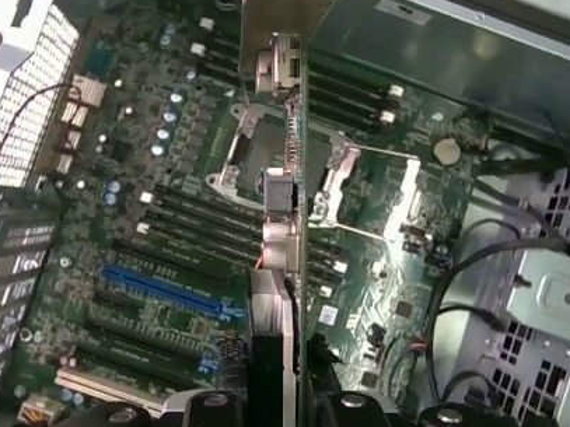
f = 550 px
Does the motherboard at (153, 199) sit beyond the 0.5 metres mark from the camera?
No.

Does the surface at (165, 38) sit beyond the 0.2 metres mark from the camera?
Yes.

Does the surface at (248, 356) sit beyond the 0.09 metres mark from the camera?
Yes.

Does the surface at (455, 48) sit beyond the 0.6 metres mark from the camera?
No.

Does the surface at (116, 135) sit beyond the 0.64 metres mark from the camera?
No.

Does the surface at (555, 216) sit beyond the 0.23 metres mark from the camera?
Yes.

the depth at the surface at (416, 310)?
Measured from the camera, the surface at (416, 310) is 0.424 metres away.

